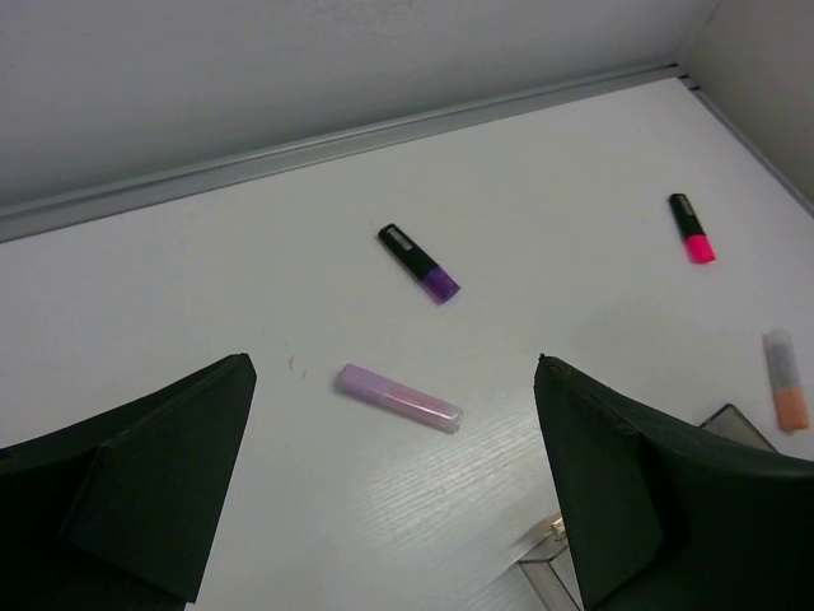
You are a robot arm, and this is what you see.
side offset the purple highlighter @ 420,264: 1.8 cm right.
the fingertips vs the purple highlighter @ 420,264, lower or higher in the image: Lower.
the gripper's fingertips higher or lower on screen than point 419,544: Higher.
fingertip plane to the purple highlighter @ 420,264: 28.9 cm.
